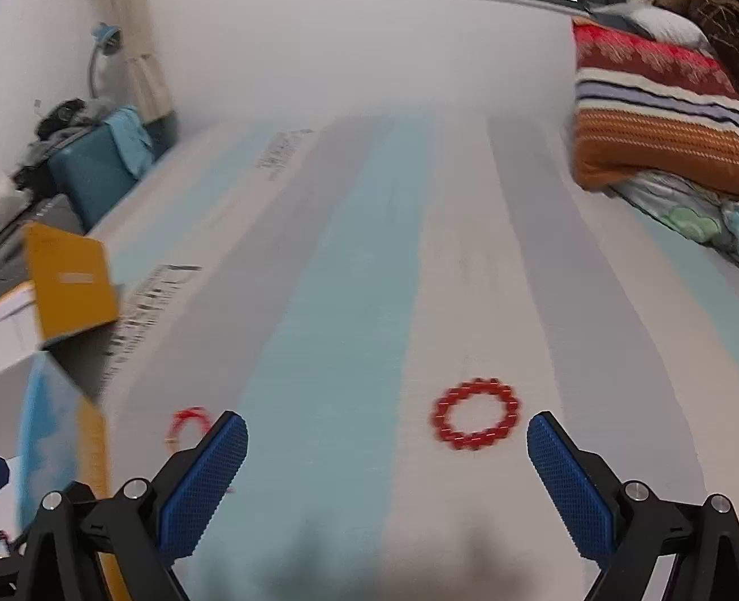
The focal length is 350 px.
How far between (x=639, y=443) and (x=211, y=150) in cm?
112.8

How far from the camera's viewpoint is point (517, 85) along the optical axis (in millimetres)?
822

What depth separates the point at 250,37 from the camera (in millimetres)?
819

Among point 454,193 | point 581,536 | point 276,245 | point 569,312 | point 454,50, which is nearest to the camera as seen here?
point 581,536

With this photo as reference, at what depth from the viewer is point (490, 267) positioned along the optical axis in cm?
43.8

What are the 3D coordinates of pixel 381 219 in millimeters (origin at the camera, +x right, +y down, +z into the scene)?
(18, -129, 547)

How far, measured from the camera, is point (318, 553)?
198 millimetres

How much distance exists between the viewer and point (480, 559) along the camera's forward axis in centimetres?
18.2

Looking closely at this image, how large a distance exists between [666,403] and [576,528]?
1.022 feet

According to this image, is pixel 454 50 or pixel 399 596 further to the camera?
pixel 454 50

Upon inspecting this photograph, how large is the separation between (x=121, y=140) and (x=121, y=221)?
387 mm

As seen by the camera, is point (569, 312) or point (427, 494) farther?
point (569, 312)

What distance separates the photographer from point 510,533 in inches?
7.64

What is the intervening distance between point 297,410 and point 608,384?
11.89 inches

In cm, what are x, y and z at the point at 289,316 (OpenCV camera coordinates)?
(-9.2, 1.8, 39.4)

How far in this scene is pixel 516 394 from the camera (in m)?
0.29

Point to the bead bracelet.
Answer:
(475, 416)

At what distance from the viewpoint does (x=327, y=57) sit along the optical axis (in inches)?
33.75
